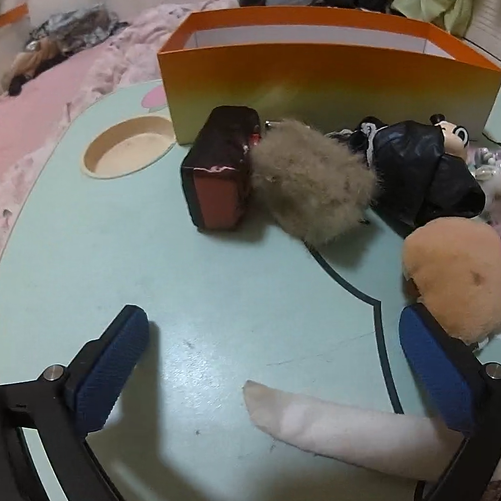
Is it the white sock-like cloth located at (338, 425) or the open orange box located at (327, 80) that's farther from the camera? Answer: The open orange box.
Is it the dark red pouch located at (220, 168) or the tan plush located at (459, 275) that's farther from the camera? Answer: The dark red pouch.
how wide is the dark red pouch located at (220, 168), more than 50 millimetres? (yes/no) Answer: No.
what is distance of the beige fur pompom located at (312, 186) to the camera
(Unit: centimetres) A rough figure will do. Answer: 11 centimetres.
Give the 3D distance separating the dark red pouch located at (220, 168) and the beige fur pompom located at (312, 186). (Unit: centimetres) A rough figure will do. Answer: 4 centimetres.
